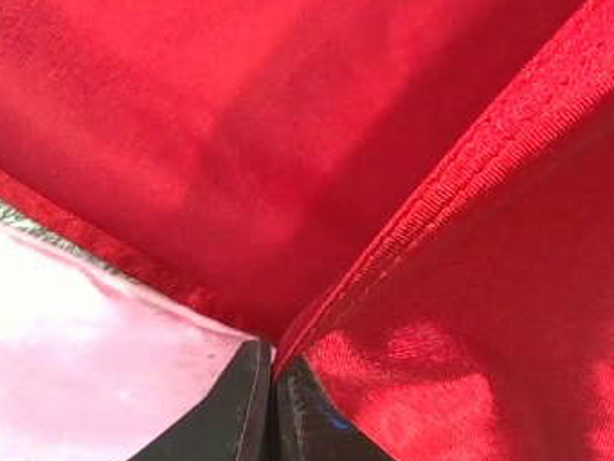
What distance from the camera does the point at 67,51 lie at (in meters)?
0.167

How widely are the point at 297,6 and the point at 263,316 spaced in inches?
3.19

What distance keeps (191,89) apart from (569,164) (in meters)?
0.107

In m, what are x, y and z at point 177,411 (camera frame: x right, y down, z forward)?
(-0.034, 0.047, 0.181)

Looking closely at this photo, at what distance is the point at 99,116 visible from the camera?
0.172 m

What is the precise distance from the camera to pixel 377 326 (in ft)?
0.654

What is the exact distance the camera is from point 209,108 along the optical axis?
178mm

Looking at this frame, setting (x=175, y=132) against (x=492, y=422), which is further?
(x=492, y=422)

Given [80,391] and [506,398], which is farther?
[506,398]

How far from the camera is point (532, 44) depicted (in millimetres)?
194

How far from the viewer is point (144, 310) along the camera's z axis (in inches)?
6.75

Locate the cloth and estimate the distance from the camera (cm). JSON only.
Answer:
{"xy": [438, 74], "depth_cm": 19.0}

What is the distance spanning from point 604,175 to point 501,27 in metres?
0.054

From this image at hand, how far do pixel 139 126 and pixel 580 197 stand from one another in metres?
0.126

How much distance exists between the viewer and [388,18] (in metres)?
0.184

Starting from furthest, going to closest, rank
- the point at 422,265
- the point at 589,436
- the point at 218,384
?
1. the point at 589,436
2. the point at 422,265
3. the point at 218,384

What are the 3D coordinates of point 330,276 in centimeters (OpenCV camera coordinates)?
(0.6, 1.3, 19.6)

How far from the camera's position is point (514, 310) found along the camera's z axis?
20.9 cm
